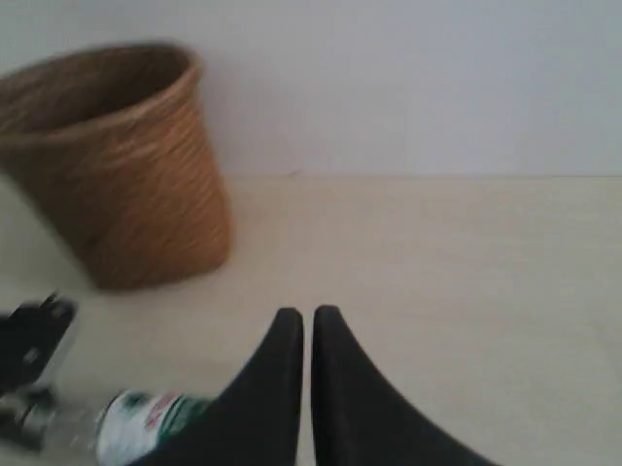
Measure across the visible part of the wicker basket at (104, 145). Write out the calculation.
Actual span ≈ 29.4 cm
Edges: (87, 50), (133, 287)
Span in pixels = √((133 - 87)² + (287 - 50)²) = 241 px
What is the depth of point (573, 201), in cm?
58.1
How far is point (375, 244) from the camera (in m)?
0.579
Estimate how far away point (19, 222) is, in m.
0.737
